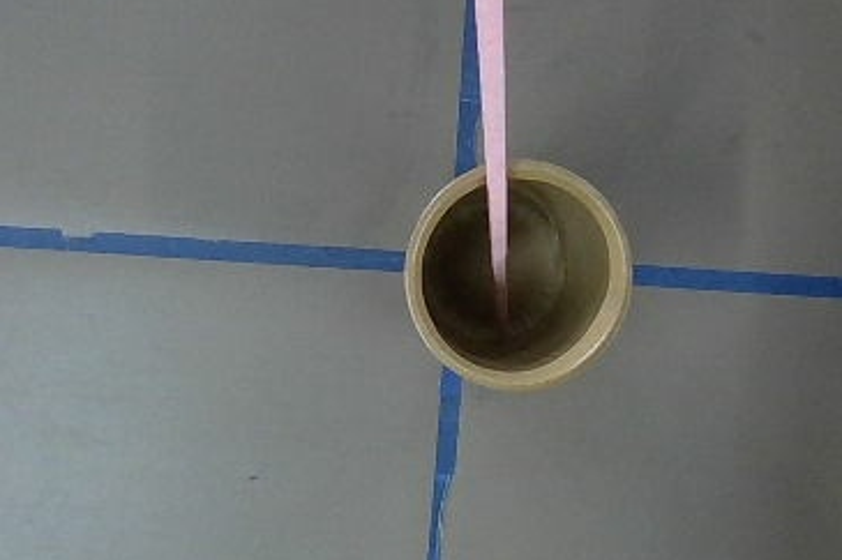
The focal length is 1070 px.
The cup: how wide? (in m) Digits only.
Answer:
0.081
